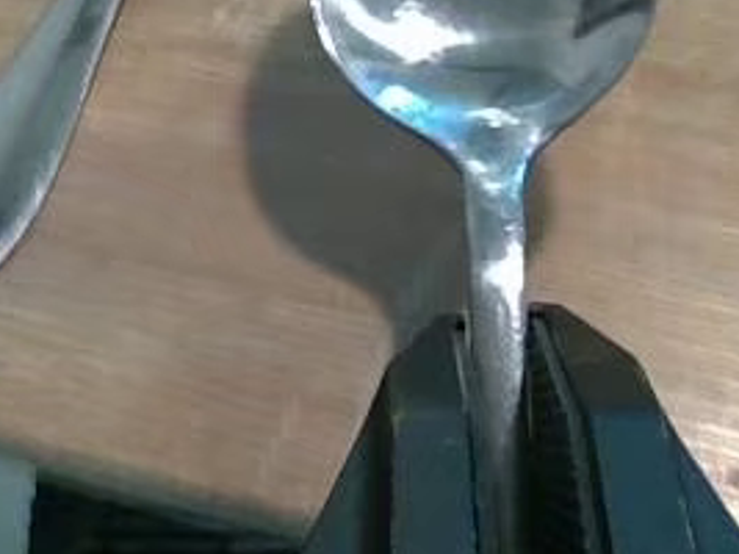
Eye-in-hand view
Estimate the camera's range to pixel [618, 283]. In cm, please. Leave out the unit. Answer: 15.0
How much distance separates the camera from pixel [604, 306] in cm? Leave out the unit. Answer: 14.9
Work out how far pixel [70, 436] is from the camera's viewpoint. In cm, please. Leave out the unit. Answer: 14.4
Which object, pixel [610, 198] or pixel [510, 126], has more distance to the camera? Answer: pixel [610, 198]
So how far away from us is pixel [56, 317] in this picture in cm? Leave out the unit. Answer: 15.2
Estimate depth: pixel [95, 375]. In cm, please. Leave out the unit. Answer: 14.7
